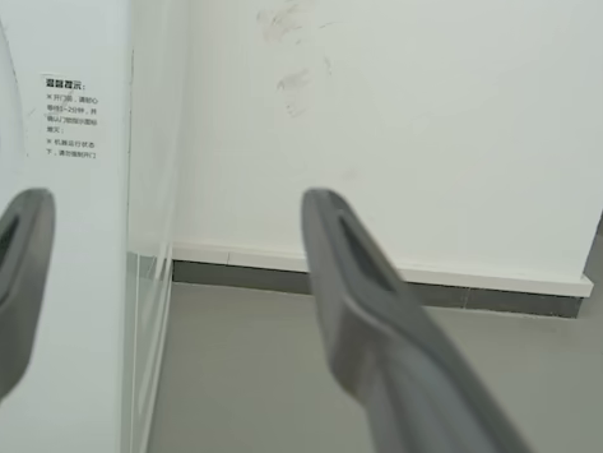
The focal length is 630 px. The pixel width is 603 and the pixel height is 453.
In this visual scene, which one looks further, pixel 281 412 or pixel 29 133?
pixel 281 412

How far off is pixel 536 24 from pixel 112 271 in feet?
2.58

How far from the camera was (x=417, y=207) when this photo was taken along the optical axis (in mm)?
1077

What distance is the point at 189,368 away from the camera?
93.0cm

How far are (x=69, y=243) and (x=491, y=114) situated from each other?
78.4 cm

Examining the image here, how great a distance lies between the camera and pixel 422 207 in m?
1.08

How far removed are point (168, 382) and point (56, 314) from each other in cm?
52.1

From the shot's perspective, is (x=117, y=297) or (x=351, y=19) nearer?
(x=117, y=297)

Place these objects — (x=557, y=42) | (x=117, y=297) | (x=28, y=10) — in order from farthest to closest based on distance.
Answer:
(x=557, y=42) > (x=117, y=297) > (x=28, y=10)

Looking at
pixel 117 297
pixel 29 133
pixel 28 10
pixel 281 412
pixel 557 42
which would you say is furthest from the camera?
pixel 557 42

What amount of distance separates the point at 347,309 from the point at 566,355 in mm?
1094

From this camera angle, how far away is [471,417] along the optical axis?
0.08 m

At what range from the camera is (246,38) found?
0.93 m

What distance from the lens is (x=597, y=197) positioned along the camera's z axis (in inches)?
42.68

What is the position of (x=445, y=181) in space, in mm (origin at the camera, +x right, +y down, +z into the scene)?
(221, -73, 1058)

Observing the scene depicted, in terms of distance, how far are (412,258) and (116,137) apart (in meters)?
0.82

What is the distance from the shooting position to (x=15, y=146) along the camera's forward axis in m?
0.36

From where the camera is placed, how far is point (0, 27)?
32.7cm

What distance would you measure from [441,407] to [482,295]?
3.653ft

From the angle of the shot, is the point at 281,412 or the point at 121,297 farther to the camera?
the point at 281,412

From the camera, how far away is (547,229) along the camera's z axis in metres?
1.11

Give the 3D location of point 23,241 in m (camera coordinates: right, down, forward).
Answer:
(-0.042, 0.003, 0.091)

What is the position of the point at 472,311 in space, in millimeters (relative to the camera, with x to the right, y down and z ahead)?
(282, 142, 1169)
